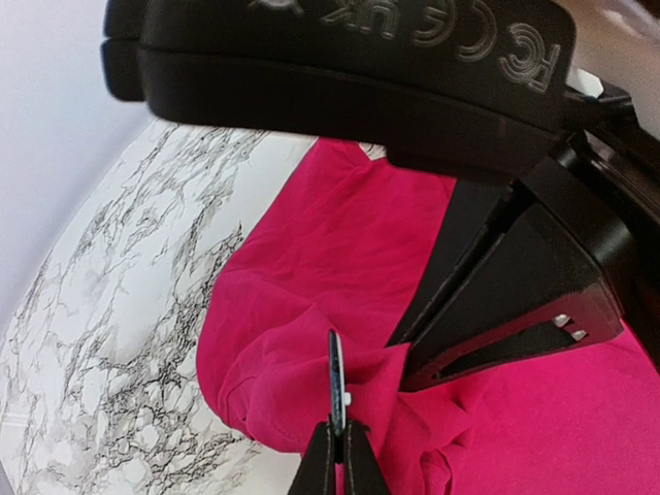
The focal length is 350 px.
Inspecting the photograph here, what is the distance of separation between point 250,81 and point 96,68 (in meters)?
0.529

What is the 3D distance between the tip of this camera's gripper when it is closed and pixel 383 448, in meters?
0.018

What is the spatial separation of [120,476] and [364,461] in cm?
33.4

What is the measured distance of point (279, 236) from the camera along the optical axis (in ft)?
0.993

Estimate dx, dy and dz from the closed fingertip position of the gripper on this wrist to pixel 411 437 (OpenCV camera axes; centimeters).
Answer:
(2.4, 0.8, 1.1)

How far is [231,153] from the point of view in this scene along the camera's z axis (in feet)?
1.237

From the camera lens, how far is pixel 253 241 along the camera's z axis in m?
0.302

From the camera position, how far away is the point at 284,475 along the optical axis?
0.756 ft

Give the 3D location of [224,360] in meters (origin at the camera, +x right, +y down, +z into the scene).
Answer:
(-0.085, 0.080, 0.249)

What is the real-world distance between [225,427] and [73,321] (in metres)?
0.252

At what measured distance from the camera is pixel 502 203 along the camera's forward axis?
0.244 feet

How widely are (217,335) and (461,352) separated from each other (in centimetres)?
21.5

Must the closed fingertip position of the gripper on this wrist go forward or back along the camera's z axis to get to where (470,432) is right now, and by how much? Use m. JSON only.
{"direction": "forward", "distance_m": 0.092}

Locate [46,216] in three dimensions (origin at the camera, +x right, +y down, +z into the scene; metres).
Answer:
(-0.437, -0.059, 0.399)

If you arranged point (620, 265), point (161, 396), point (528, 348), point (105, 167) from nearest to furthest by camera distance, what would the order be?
point (620, 265) < point (528, 348) < point (161, 396) < point (105, 167)

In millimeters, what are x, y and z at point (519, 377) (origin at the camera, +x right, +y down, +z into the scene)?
(133, 89, 218)

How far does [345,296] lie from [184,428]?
0.186 m

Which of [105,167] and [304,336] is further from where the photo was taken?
[105,167]

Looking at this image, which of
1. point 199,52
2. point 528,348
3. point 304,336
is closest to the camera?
point 199,52

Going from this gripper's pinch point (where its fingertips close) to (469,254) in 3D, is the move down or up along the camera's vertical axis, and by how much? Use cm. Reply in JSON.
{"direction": "up", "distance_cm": 5.3}

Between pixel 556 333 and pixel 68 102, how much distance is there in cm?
56.3

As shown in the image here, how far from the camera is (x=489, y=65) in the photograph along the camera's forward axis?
1.08 inches

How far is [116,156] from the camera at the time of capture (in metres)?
0.447

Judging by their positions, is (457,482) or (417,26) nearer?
(417,26)

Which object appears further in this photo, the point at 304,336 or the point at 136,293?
the point at 136,293

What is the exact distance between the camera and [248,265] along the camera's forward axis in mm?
289

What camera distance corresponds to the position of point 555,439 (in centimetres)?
19.2
